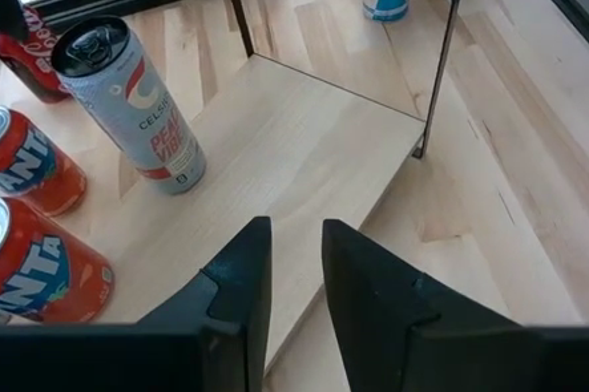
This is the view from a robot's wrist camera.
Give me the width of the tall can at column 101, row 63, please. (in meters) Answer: 0.053
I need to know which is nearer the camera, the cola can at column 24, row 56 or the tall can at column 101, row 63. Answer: tall can
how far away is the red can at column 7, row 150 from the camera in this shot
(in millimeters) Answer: 368
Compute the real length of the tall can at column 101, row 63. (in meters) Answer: 0.157
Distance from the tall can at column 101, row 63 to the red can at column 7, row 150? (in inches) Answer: 6.4
